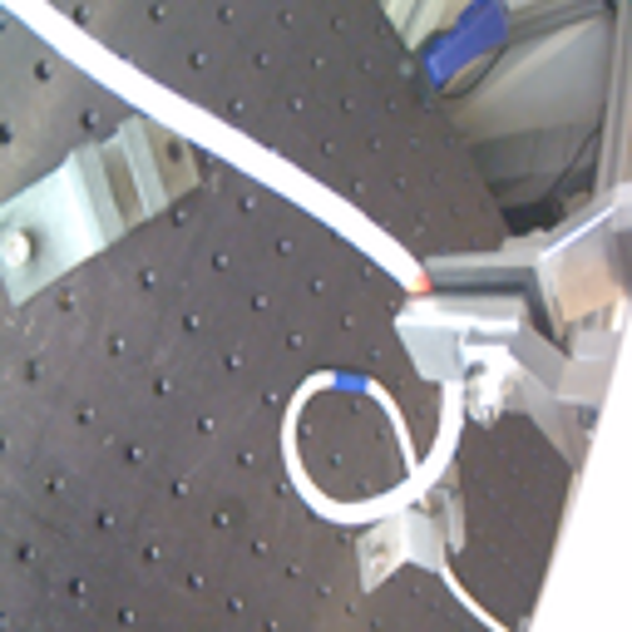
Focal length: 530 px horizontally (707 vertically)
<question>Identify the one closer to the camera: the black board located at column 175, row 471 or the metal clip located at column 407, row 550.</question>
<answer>the black board</answer>
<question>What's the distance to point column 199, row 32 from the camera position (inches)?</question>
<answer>8.9 inches</answer>
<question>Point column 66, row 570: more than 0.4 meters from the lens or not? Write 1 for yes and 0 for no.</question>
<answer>0</answer>
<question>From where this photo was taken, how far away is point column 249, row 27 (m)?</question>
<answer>0.242 meters</answer>
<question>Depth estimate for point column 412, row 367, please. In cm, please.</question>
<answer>31.3 centimeters</answer>
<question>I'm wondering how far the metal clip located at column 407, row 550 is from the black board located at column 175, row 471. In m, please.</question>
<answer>0.158 meters</answer>
